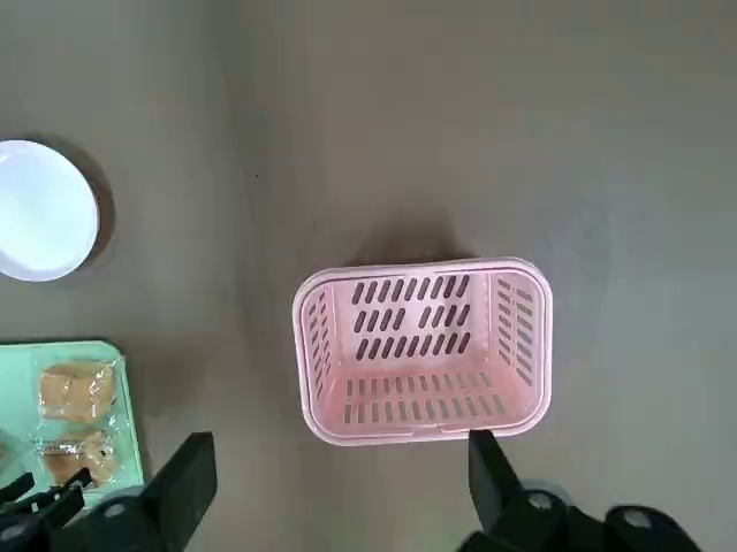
<question>Find the depth of the basket at (420,345). In centimeters, please. A rough figure will do.</question>
<answer>63</answer>
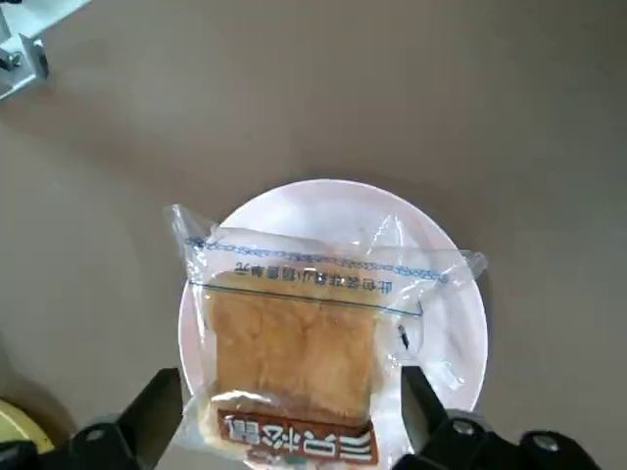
<question>Find the depth of the bread pack at (294,352). In centimeters, please. A rough figure will do.</question>
<answer>18</answer>
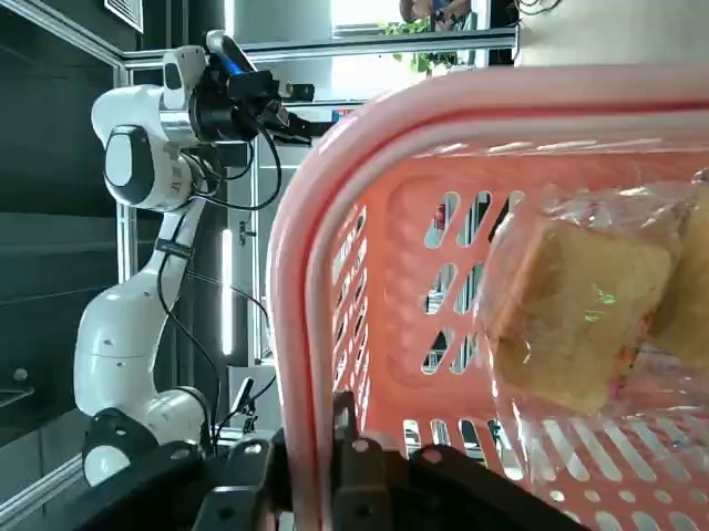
<question>Find the depth of pixel (585,113). In centimeters, please. A rough figure will do.</question>
<answer>9</answer>
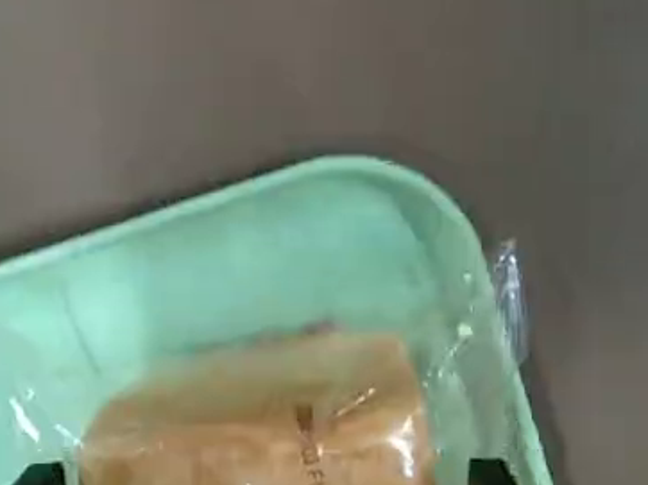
<question>Find the depth of pixel (111,412). In centimeters, please. A rough figure will do.</question>
<answer>16</answer>
